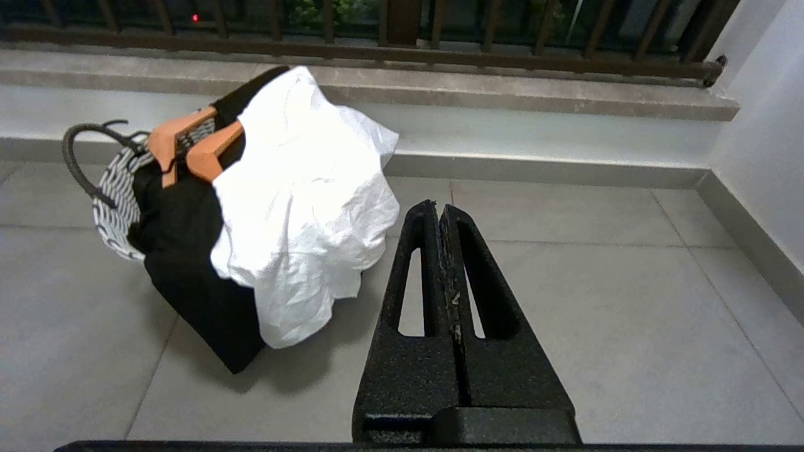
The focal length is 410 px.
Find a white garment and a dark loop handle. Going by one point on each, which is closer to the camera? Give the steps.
White garment: pixel (305, 195), depth ≈ 53.6 cm
Dark loop handle: pixel (127, 142), depth ≈ 65.6 cm
Compare the depths: 53.6 < 65.6
Closer: white garment
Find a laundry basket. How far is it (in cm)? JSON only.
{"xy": [115, 209], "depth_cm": 60.5}
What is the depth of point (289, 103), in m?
0.676
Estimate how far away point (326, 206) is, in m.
0.545
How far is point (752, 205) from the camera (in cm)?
101.9
